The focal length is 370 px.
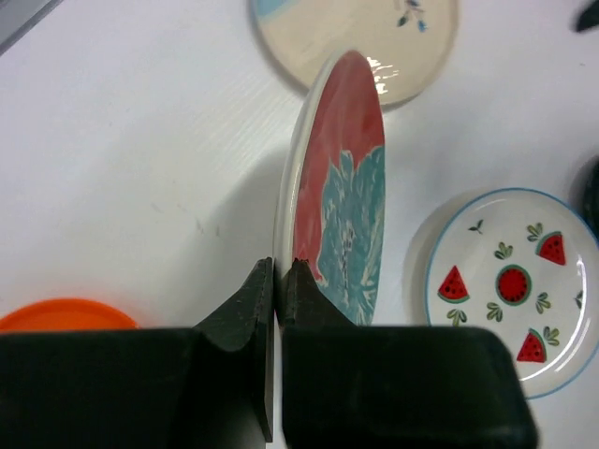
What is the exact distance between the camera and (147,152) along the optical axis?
12.54 inches

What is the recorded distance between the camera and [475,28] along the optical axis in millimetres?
381

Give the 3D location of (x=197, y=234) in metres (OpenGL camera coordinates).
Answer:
(-0.093, -0.008, -0.323)

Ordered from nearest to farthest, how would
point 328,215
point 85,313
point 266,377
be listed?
point 266,377 → point 328,215 → point 85,313

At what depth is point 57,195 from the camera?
304 mm

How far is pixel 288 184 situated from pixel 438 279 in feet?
0.87

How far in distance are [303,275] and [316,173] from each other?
0.188ft

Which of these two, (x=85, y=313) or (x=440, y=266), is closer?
(x=85, y=313)

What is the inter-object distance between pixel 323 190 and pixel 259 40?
23.1cm

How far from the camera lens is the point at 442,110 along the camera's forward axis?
0.37 m

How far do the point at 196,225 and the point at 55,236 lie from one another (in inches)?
4.48

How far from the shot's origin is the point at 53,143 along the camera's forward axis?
305 mm

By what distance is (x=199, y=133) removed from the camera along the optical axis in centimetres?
32.7

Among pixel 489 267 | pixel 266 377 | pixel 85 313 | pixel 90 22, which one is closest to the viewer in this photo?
pixel 266 377

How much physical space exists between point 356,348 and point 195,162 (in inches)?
12.45

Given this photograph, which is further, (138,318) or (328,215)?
(138,318)

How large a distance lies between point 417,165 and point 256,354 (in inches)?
12.81

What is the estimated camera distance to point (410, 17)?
0.36m

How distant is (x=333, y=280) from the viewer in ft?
0.64

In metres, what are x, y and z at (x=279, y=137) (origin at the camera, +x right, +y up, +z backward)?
(-0.022, 0.082, -0.340)

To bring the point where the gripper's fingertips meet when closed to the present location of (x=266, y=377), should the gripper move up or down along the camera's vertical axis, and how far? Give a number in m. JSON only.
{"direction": "down", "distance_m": 0.019}

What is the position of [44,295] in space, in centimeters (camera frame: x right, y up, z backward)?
(-21.3, -5.8, -29.9)

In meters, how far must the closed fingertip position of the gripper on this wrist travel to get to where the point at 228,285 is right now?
0.19

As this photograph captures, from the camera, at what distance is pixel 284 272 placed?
0.421ft

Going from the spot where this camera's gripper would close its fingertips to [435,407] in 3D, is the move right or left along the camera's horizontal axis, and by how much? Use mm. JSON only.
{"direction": "right", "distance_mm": 18}

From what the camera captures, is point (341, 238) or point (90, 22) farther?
point (90, 22)

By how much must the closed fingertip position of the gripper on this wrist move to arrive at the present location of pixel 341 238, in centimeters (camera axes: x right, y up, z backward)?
(2.8, 1.1, -5.2)
